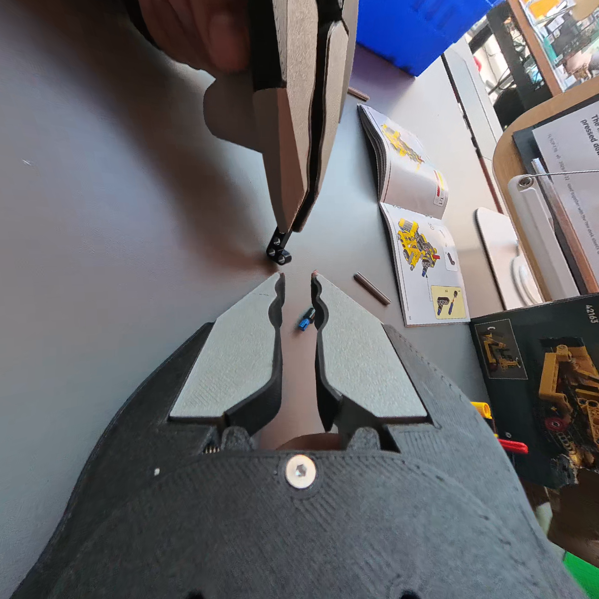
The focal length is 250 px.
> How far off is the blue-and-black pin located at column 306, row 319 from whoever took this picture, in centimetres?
16.0 centimetres.
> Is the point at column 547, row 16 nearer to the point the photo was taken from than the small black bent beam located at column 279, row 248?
No.
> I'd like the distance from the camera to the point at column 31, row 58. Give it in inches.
5.0 inches.
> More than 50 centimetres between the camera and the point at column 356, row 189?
No.
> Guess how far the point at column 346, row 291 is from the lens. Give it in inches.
7.5 inches.
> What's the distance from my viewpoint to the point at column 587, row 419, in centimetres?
18.0 centimetres.
